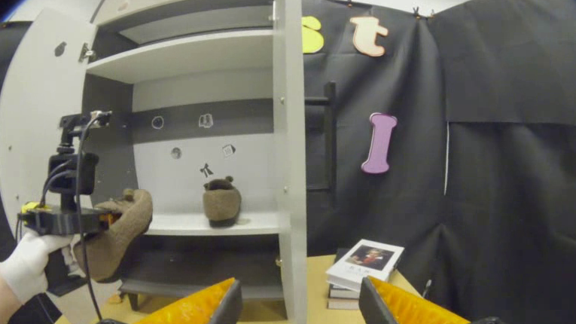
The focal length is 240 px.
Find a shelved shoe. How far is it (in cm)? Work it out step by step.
Location: (220, 200)
Edge pixels: (202, 203), (241, 200)
Span in pixels = sqrt((241 - 202)^2 + (203 - 200)^2) = 39 px
Physical span: about 8.5 cm
Distance from the camera = focal length * physical span / span in pixels = 240 * 8.5 / 39 = 52.3 cm
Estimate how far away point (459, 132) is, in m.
0.903
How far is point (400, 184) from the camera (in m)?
1.056
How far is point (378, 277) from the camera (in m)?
0.611
